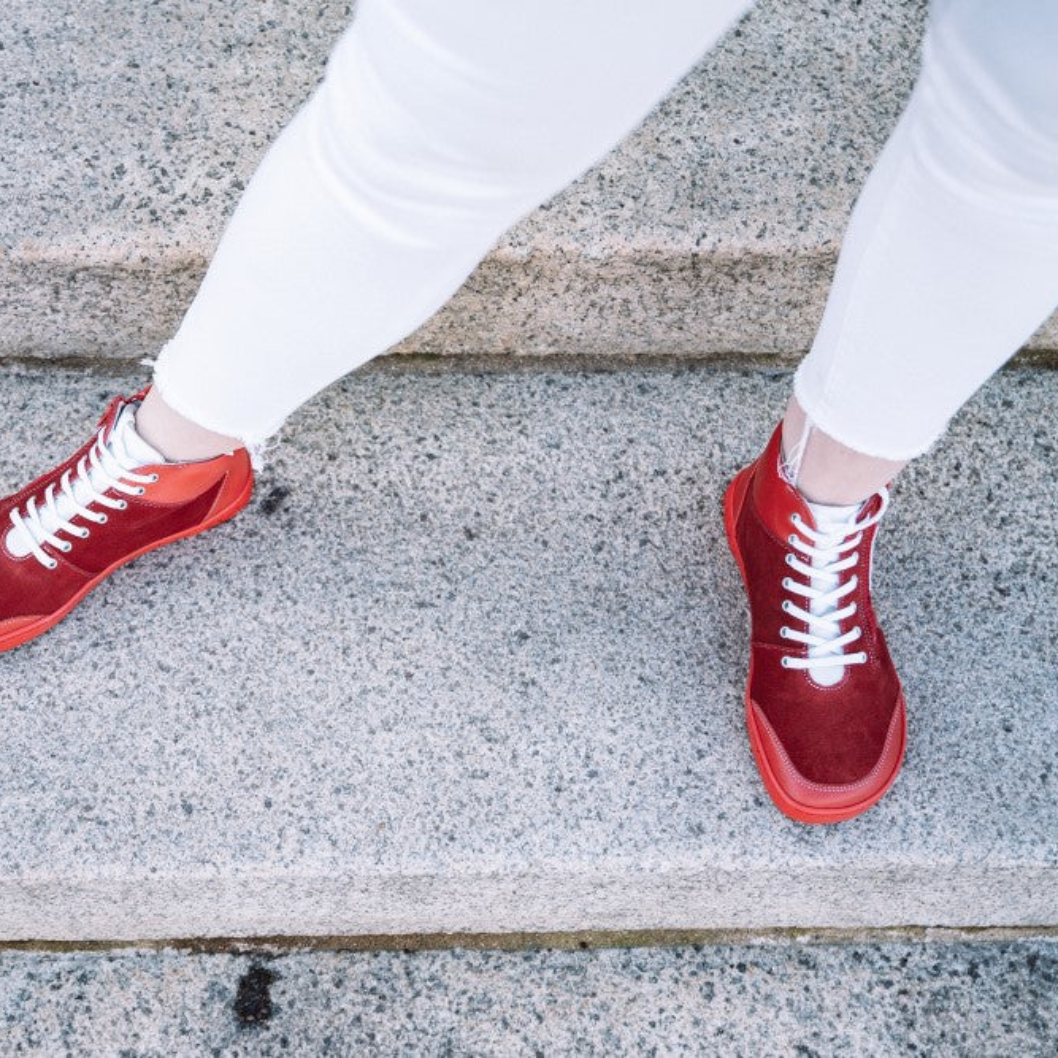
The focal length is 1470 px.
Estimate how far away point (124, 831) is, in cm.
90.3
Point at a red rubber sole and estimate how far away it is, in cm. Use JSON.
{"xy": [752, 720], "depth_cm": 92.4}
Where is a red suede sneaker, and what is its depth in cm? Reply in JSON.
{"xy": [812, 647], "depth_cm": 92.0}
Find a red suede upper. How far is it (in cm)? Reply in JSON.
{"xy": [792, 693], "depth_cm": 91.5}
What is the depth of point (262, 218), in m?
0.694
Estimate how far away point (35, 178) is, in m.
1.017
